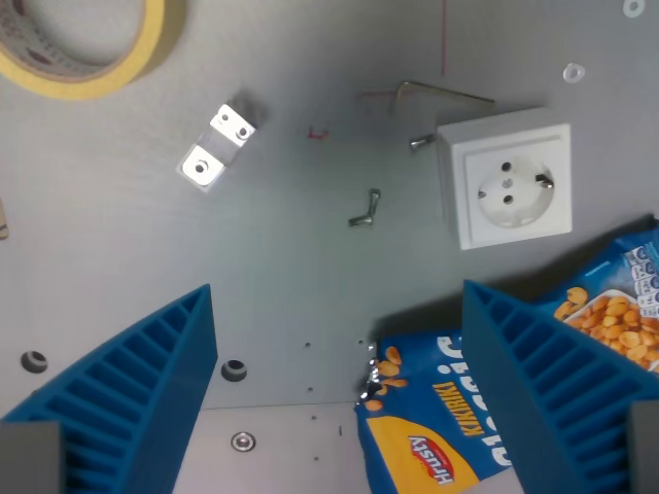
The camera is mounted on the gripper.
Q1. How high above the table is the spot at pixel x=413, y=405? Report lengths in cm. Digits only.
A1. 3.6

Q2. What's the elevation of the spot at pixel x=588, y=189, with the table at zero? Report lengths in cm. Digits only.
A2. 0.0

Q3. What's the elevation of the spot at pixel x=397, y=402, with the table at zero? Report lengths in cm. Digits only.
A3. 3.4

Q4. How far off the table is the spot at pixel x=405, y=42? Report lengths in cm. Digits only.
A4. 0.0

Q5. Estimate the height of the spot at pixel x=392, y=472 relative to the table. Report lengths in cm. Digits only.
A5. 3.6

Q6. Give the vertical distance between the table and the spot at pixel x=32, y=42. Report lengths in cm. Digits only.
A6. 1.8

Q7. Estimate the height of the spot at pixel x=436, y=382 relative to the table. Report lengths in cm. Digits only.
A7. 4.0

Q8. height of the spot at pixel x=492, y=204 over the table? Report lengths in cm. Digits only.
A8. 4.0

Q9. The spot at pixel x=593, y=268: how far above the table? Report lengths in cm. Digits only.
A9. 2.7

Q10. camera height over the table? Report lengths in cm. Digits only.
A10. 36.7

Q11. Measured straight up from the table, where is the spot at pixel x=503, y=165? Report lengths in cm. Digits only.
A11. 3.0

